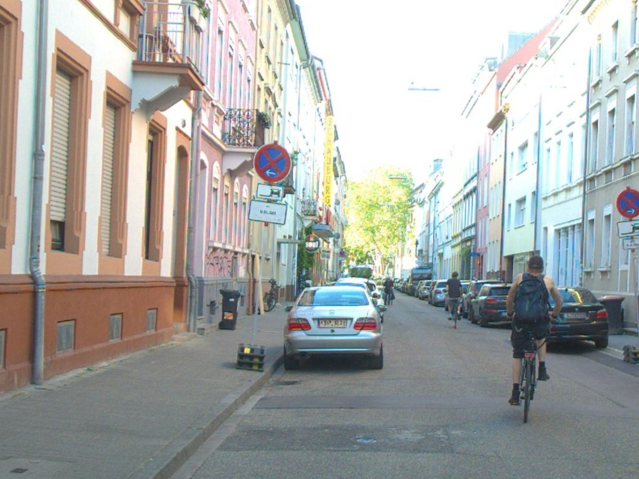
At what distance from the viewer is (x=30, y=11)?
11.6 metres

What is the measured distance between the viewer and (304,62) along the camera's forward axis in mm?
53758

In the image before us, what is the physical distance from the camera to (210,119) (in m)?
24.5

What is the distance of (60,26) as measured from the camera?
12.6 meters

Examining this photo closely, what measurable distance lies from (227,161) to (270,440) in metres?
17.5

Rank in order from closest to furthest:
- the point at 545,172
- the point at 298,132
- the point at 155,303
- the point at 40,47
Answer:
1. the point at 40,47
2. the point at 155,303
3. the point at 545,172
4. the point at 298,132

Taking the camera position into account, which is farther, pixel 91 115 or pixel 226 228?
pixel 226 228

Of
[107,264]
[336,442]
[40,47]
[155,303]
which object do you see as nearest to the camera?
[336,442]

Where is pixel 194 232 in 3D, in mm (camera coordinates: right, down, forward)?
(-2668, -147, 22259)

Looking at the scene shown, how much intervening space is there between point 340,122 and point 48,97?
6562 centimetres

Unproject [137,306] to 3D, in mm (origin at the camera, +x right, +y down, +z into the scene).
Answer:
(-2968, 1059, 16948)

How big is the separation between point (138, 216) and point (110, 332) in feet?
8.01

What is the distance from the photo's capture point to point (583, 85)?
128 ft

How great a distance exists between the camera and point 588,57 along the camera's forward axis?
128 feet

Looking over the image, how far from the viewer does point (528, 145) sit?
167ft

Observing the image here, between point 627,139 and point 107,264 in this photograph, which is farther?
point 627,139

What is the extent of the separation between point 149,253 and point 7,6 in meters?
8.51

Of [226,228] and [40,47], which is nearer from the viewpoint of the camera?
[40,47]

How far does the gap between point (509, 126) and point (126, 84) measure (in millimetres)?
45068

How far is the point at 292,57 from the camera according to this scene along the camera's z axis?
161 feet

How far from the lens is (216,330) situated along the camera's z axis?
2345cm

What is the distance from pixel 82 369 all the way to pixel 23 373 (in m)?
2.34

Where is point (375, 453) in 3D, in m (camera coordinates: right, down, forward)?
(0.49, 1.80, 8.93)
